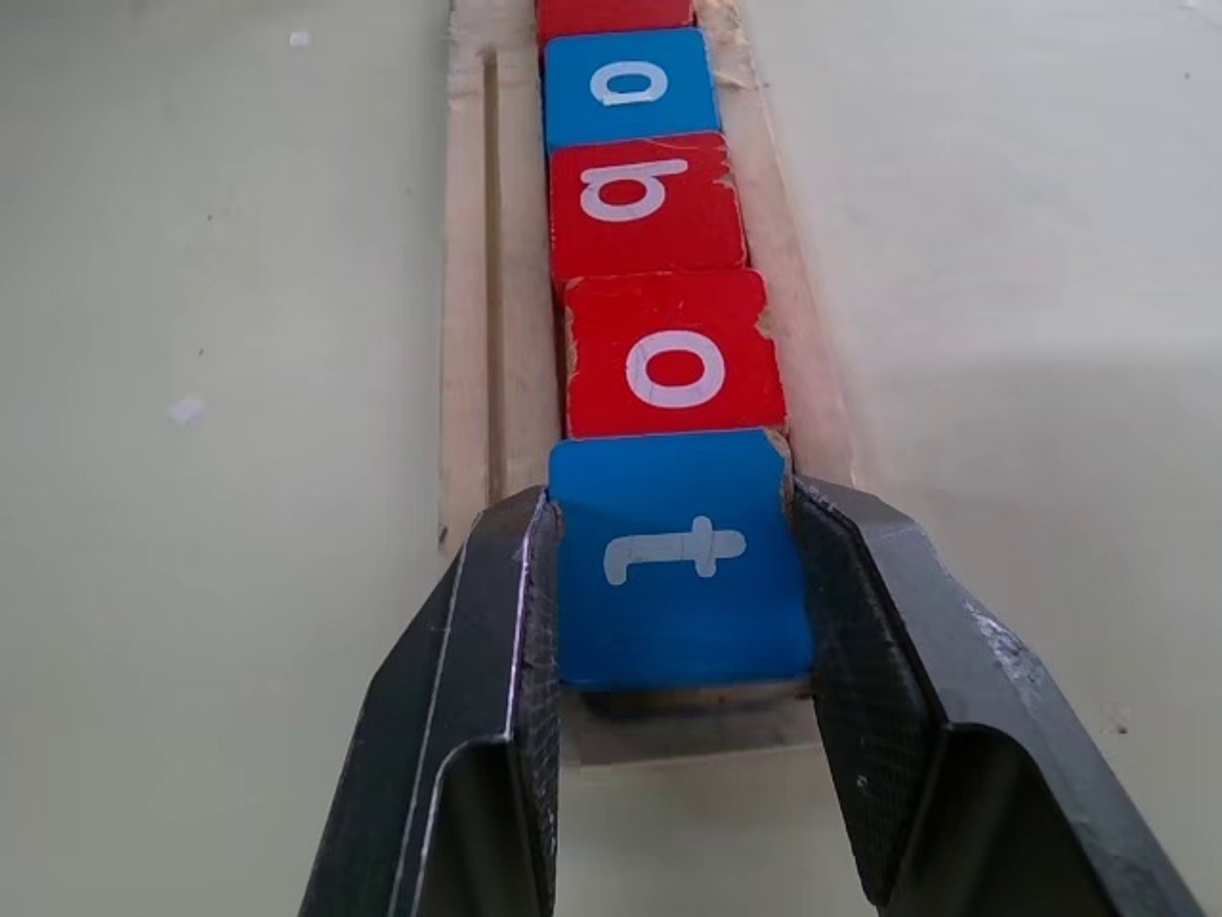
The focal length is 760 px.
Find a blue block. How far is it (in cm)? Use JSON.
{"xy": [680, 572], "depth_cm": 9.2}
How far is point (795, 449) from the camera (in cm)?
11.0
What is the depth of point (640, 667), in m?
0.087
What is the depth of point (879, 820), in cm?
6.7
